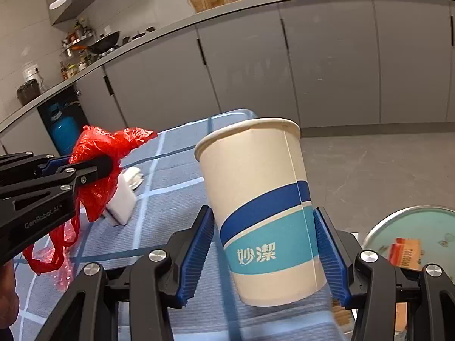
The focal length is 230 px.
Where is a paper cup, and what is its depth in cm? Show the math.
Position in the image: (253, 167)
Edges: (218, 226), (310, 198)
Apparent size = √((310 - 218)² + (226 - 198)²) = 96 px
True size ≈ 4.5 cm
Depth = focal length · true size / apparent size = 230 · 4.5 / 96 = 10.8 cm
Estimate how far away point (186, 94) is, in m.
1.266
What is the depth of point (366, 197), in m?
0.838
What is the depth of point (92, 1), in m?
1.490
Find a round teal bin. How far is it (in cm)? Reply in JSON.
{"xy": [452, 242], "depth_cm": 26.1}
